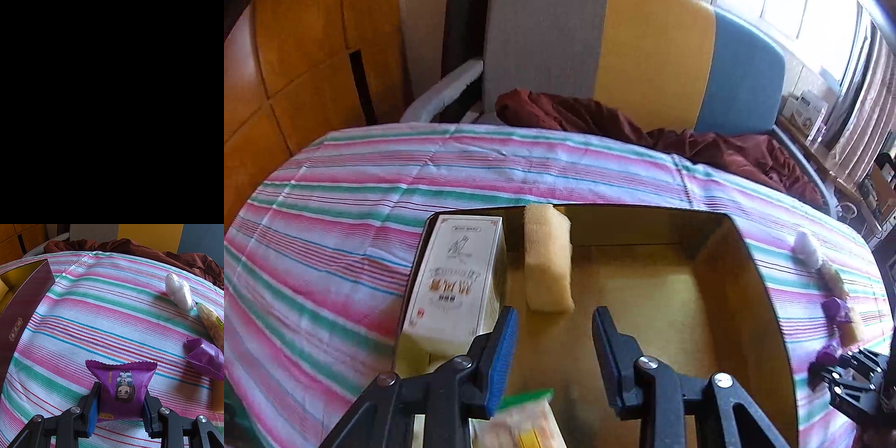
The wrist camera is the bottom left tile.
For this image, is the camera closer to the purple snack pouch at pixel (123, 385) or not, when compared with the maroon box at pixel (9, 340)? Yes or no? Yes
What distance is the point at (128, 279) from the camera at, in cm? 22.0 cm
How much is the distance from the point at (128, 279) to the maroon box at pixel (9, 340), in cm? 21.6 cm
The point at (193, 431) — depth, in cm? 5.1 cm
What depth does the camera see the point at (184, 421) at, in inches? 2.4 in
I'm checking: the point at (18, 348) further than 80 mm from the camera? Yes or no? Yes
